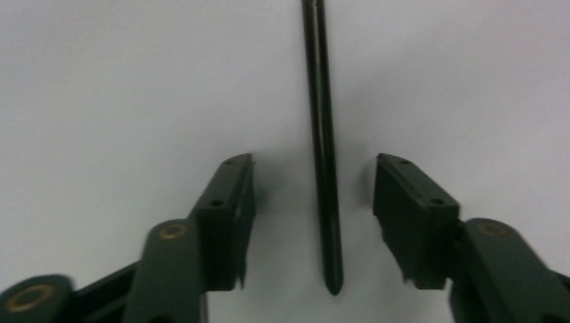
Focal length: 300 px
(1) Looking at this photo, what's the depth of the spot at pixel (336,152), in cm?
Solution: roughly 10.5 cm
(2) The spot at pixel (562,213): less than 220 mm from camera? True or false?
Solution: true
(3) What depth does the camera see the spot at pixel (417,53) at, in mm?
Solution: roughly 101 mm
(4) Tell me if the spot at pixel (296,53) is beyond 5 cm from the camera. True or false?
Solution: true
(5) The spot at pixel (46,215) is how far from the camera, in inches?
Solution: roughly 4.1 in
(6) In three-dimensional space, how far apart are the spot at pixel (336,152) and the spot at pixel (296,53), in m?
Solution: roughly 0.036 m
